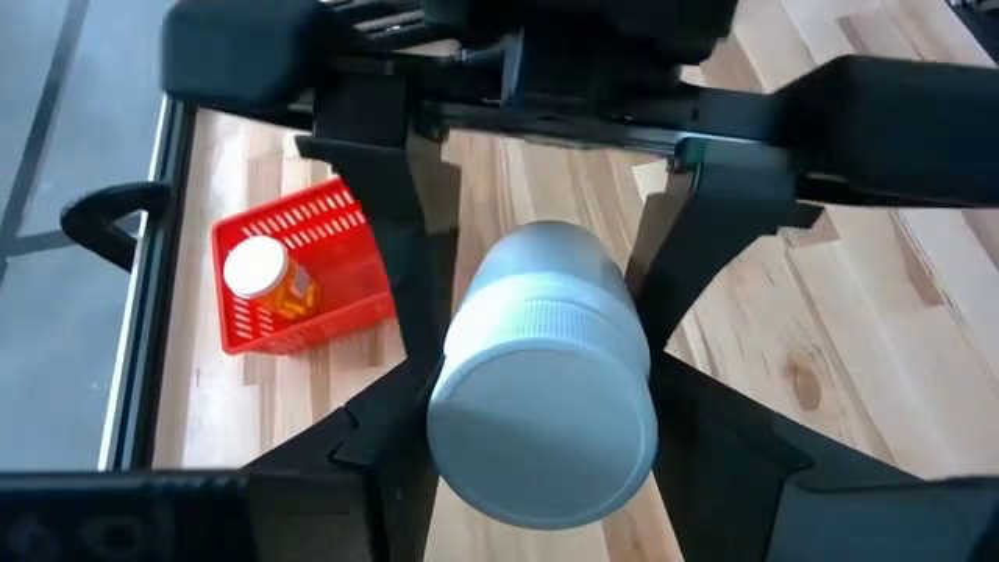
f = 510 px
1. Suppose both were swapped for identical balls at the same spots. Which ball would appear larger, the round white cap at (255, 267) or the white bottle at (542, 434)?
the white bottle
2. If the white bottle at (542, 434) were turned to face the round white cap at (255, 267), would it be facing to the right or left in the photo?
left
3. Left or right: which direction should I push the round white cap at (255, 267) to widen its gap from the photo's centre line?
left
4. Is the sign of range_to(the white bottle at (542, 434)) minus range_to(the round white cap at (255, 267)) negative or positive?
negative
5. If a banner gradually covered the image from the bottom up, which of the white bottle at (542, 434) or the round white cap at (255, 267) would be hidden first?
the white bottle
